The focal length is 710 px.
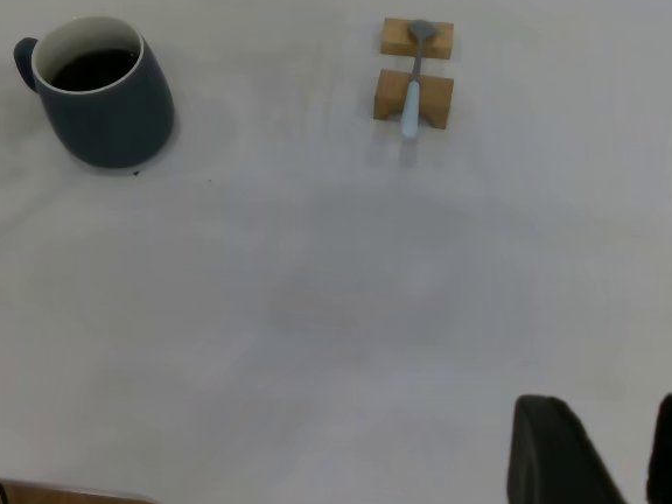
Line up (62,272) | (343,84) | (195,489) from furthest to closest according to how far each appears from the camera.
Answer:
(343,84), (62,272), (195,489)

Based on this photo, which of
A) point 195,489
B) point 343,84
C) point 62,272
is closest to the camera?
point 195,489

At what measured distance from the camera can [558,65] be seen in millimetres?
603

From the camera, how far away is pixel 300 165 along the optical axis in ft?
1.818

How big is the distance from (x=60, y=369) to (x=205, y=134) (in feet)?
0.691

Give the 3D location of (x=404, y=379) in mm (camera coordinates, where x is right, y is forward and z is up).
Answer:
(46, 475, -85)

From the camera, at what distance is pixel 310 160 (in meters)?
0.556

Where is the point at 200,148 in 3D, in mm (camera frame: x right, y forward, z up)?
(-107, 560, 82)

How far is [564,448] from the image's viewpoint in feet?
0.335

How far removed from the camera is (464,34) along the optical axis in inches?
24.34

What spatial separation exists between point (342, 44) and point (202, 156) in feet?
0.529

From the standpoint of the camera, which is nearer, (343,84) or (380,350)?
(380,350)

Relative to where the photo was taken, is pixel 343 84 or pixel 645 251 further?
pixel 343 84

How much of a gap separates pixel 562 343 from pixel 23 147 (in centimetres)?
43.0

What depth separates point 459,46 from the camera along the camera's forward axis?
0.613 meters

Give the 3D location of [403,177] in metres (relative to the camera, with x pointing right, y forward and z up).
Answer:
(0.052, 0.550, 0.057)

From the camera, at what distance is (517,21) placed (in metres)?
0.626

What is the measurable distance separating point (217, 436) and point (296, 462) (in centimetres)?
5.4

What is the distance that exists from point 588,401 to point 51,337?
1.185 ft

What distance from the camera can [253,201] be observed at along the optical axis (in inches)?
21.19

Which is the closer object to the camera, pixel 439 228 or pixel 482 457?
pixel 482 457

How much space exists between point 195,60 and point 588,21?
1.122 ft

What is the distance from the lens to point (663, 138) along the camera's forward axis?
56.9 cm
